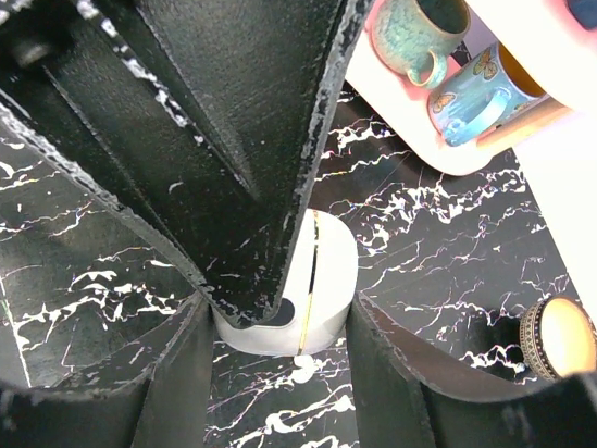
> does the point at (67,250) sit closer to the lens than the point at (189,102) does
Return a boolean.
false
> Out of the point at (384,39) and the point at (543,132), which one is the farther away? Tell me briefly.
That's the point at (543,132).
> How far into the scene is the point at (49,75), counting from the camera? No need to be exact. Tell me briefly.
The depth is 76 mm.
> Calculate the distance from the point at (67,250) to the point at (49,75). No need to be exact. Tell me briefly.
I get 324 mm.
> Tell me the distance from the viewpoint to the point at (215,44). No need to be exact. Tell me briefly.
Estimated at 75 mm.
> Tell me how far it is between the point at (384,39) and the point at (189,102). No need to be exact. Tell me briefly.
Somewhere around 511 mm.
